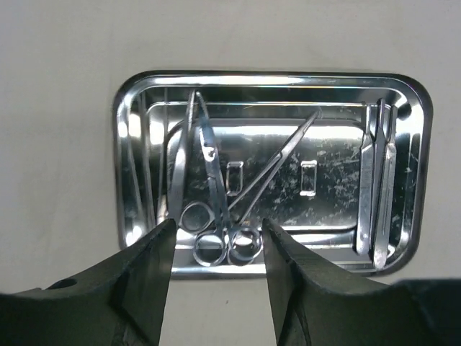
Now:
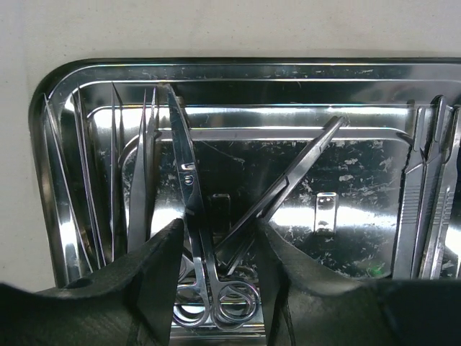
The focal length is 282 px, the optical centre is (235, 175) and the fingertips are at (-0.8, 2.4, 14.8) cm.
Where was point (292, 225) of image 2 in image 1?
[285, 186]
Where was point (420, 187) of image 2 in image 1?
[372, 160]
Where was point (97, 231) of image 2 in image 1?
[149, 189]
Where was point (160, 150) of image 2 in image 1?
[194, 133]
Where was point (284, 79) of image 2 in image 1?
[278, 86]
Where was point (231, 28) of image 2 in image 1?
[244, 53]
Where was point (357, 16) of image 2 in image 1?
[325, 47]
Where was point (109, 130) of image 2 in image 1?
[162, 118]
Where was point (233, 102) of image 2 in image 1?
[245, 100]
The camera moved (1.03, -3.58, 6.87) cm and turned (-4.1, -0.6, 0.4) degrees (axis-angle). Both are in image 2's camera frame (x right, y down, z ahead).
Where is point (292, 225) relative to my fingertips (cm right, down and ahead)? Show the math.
In image 1: (285, 186)
Lens distortion: small
Corrected for the turn = (285, 186) rotated by (4.1, 0.6, -0.4) degrees = (288, 165)
Parallax in y = 165 - 225 = -60 px
Pixels from centre = 165 - 175 = -10 px
Depth = (focal length · move down - pixels from centre · move ahead) / parallax = (282 · (-3.58) - (-10) · 6.87) / (-60) = (-1009.56 - (-68.7)) / (-60) = -940.86 / (-60) = 15.7 cm
Right of the camera = (x - centre x) · depth / focal length = (292 - 235) · 15.7 / 282 = 3.2 cm
Down from the camera = (y - centre y) · depth / focal length = (225 - 175) · 15.7 / 282 = 2.8 cm
From the fingertips = (right, down, depth) - fingertips = (3.2, 2.8, 15.7) - (-0.8, 2.4, 14.8) = (4.0, 0.4, 0.9) cm
Between the fingers? maybe
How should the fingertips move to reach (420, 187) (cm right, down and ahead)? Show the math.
In image 1: (372, 160)
Lens distortion: small
Corrected for the turn = (372, 160) rotated by (4.1, 0.6, -0.4) degrees = (376, 139)
Parallax in y = 139 - 187 = -48 px
Pixels from centre = 139 - 175 = -36 px
Depth = (focal length · move down - pixels from centre · move ahead) / parallax = (282 · (-3.58) - (-36) · 6.87) / (-48) = (-1009.56 - (-247.32)) / (-48) = -762.24 / (-48) = 15.9 cm
Right of the camera ≈ 10.6 cm
Down from the camera ≈ 0.7 cm
From the fingertips = (right, down, depth) - fingertips = (10.6, 0.7, 15.9) - (-0.8, 2.4, 14.8) = (11.4, -1.7, 1.1) cm
Between the fingers? no
